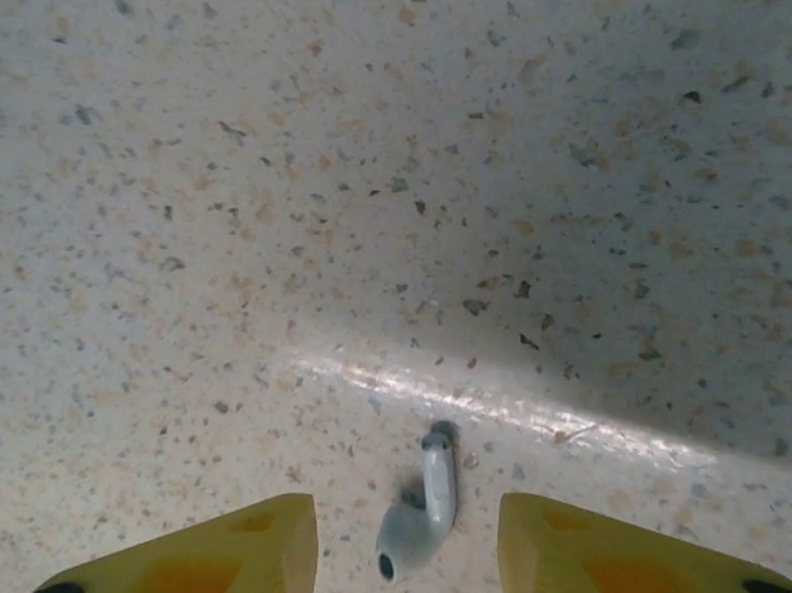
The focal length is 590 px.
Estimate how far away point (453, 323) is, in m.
0.11
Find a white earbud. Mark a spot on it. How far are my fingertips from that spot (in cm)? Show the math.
Where the fingertips would meet: at (406, 523), depth ≈ 9.3 cm
White earbud: at (417, 527), depth ≈ 12.3 cm
Ahead = object depth - fingertip depth = 12.3 - 9.3 = 3.0 cm
Right of the fingertips ≈ 0.3 cm
Down from the fingertips ≈ 1.2 cm
Distance = sqrt(ahead^2 + right^2 + down^2) = sqrt(3.0^2 + 0.3^2 + 1.2^2) = 3.2 cm
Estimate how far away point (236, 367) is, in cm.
13.8
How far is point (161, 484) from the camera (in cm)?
16.2
